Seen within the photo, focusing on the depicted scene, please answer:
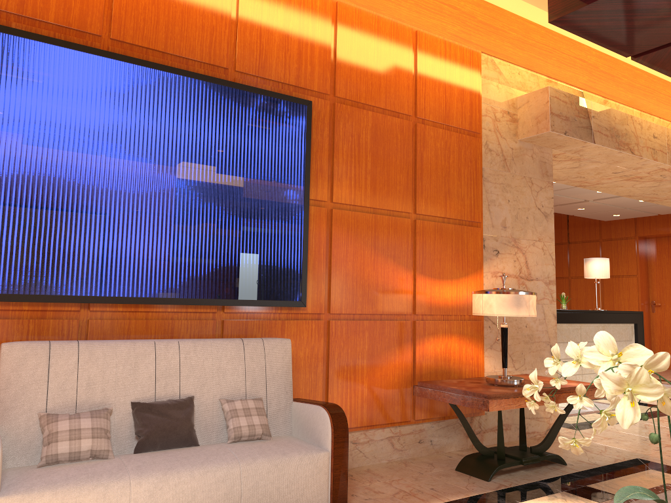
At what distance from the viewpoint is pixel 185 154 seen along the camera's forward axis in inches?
141

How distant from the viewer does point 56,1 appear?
130 inches

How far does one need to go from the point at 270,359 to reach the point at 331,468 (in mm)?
725

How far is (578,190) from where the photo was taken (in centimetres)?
875

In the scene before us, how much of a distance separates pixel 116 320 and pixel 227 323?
2.22 feet

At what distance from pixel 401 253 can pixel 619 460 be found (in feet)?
7.69

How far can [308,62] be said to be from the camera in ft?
13.8

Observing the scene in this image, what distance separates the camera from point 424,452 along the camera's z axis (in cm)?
452

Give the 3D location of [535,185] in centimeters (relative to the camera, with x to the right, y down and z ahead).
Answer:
(192, -42, 558)

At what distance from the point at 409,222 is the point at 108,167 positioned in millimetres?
2301

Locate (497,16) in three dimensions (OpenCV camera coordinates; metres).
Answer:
(1.53, -2.00, 5.48)

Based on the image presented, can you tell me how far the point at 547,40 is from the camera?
5884mm

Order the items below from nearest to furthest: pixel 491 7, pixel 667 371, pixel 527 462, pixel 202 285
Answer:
pixel 202 285, pixel 527 462, pixel 491 7, pixel 667 371

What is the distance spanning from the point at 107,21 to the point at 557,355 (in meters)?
3.16

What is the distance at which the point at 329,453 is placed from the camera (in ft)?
10.4

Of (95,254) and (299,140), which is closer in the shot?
(95,254)

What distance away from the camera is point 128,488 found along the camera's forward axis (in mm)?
2572

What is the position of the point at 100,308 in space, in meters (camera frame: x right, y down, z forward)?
(-1.32, 0.45, 3.27)

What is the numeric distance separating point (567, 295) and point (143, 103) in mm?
11998

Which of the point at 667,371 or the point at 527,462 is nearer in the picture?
the point at 527,462

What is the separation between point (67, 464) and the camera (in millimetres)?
2651

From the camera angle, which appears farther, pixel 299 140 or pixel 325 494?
pixel 299 140

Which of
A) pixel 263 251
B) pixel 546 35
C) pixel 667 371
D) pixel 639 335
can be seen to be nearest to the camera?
pixel 263 251
